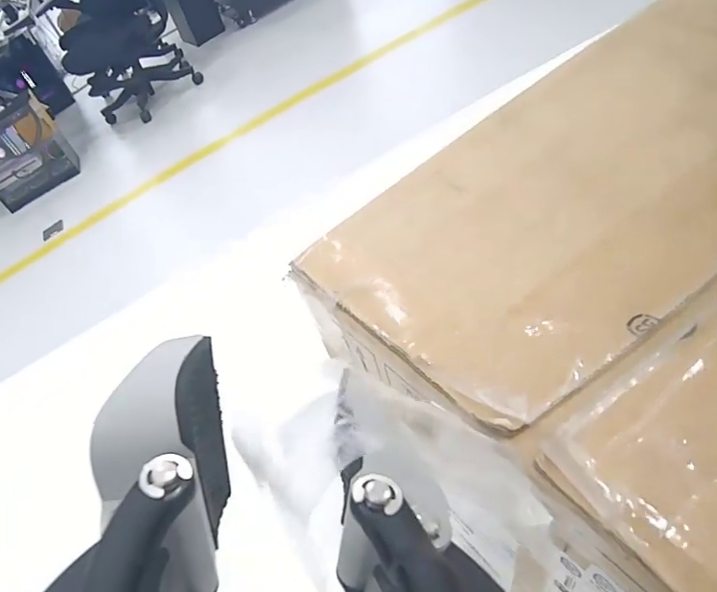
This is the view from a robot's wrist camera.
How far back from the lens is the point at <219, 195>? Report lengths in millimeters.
Approximately 1873 millimeters.
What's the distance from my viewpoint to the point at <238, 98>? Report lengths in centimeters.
That's 251.4 centimeters.
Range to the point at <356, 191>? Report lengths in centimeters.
51.9 centimeters from the camera.
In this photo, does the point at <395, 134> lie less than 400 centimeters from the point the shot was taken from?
yep
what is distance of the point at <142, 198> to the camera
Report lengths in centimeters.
204.7 centimeters or so.
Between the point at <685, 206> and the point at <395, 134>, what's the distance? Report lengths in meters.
Somewhere around 1.743 meters.
